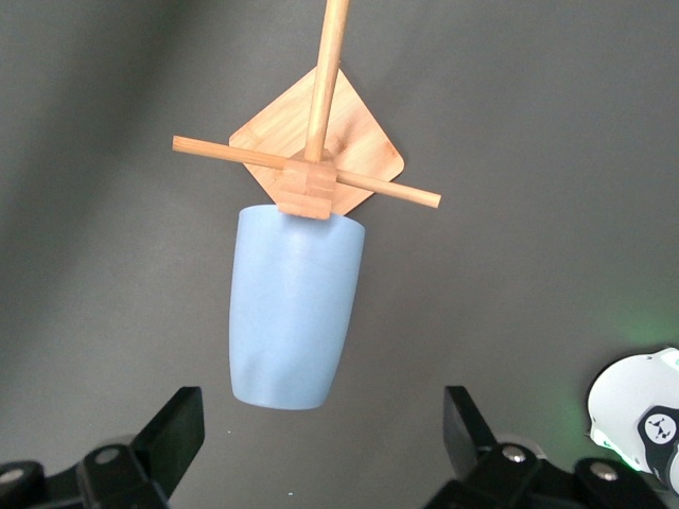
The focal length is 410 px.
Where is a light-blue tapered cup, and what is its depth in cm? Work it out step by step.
Location: (295, 264)
Opposite edges: (232, 300), (349, 318)
Apparent size = sqrt((349 - 232)^2 + (318 - 300)^2) = 118 px
Real size: about 6.9 cm
Distance = focal length * real size / apparent size = 410 * 6.9 / 118 = 24.0 cm
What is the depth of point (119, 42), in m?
0.47
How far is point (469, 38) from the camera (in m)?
0.49
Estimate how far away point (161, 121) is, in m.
0.50
